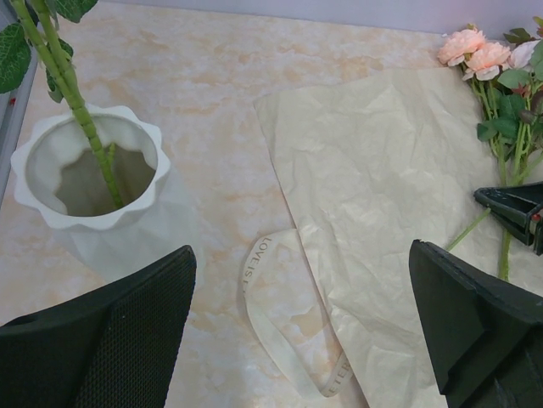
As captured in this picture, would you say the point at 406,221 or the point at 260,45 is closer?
the point at 406,221

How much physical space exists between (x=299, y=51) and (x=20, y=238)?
0.427 metres

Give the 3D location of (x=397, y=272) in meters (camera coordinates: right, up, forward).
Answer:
(0.151, -0.082, 0.426)

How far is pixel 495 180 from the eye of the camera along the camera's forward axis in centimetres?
49.2

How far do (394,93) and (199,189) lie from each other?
0.314m

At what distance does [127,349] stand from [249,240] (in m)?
0.332

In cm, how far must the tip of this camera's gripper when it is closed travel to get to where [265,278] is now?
27.0

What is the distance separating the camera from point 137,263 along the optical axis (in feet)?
0.731

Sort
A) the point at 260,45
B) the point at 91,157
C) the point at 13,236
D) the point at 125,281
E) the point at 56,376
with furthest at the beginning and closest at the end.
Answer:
the point at 260,45 → the point at 13,236 → the point at 91,157 → the point at 125,281 → the point at 56,376

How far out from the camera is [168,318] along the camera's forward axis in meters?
0.121

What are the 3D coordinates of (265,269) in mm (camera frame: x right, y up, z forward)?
(-6, -74, 414)

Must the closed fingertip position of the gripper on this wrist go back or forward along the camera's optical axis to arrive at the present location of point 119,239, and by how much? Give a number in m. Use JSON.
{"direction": "forward", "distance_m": 0.051}

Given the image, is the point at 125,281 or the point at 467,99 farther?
the point at 467,99

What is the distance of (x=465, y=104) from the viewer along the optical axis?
0.542 meters

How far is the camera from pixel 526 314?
0.072 metres

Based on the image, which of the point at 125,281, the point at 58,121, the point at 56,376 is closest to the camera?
the point at 56,376

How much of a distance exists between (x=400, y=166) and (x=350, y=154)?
7.1 cm

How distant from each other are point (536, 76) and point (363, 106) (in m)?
0.254

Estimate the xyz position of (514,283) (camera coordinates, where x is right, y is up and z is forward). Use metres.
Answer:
(0.308, -0.101, 0.434)

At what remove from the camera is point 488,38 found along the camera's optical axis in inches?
24.14

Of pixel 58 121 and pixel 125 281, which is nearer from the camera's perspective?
pixel 125 281

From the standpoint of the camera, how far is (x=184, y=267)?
0.136m

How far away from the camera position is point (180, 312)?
0.433 feet

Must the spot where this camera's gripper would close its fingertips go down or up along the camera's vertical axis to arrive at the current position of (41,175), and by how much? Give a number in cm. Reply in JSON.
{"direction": "up", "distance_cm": 3.4}

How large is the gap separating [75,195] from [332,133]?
0.348m

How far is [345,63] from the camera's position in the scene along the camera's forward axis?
551mm

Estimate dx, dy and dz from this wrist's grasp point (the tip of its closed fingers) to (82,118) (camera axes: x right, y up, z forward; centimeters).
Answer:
(-10.9, 6.2, 4.5)
